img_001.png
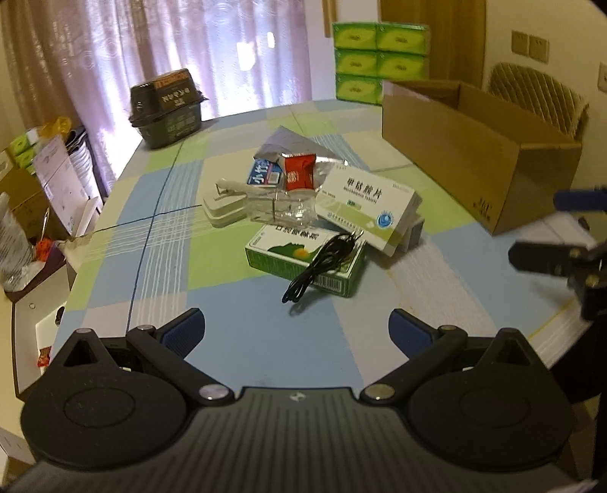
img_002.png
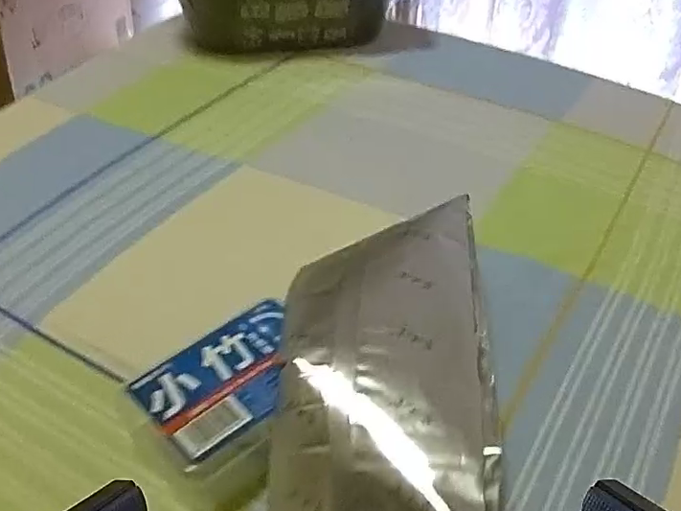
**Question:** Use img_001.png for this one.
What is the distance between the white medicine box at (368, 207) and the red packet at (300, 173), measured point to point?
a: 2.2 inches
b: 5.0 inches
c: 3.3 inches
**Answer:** b: 5.0 inches

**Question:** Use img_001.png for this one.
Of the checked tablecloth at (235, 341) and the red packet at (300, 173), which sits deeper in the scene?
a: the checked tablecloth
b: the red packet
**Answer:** b: the red packet

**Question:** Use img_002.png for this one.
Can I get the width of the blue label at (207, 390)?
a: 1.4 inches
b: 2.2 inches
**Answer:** b: 2.2 inches

